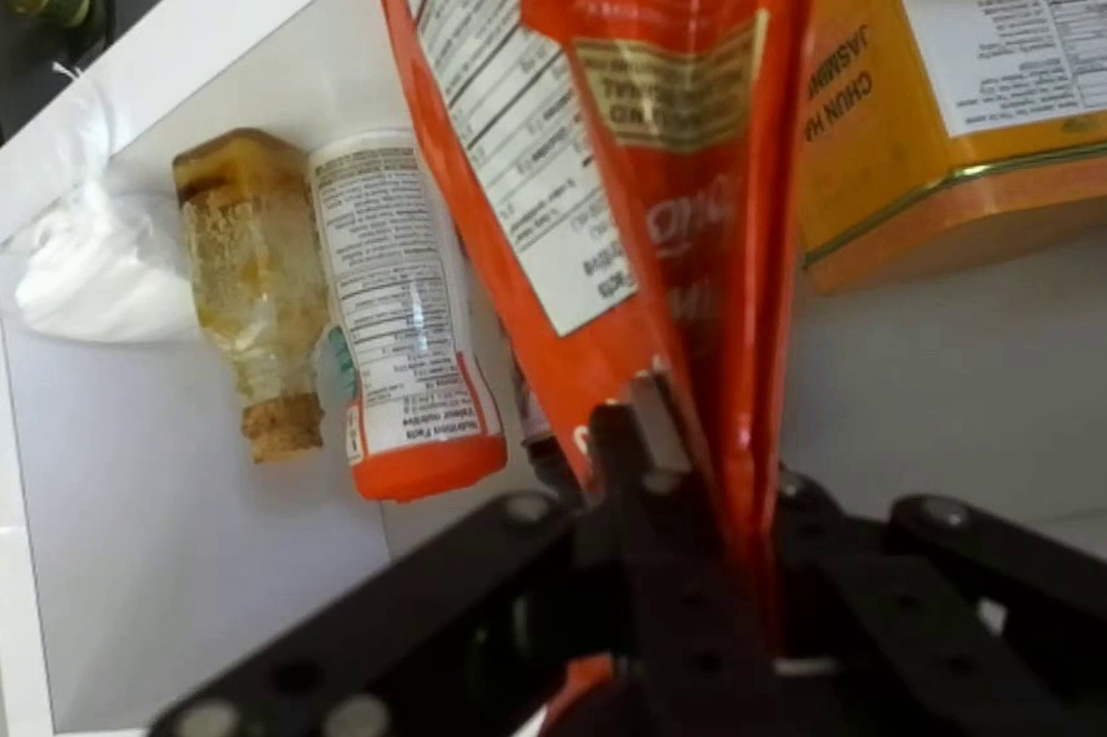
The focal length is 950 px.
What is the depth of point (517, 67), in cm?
16.9
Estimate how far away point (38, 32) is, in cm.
76.8
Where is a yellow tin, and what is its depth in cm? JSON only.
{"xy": [962, 106], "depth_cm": 25.2}
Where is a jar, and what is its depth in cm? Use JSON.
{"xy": [406, 312], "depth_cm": 36.2}
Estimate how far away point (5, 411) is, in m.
0.405
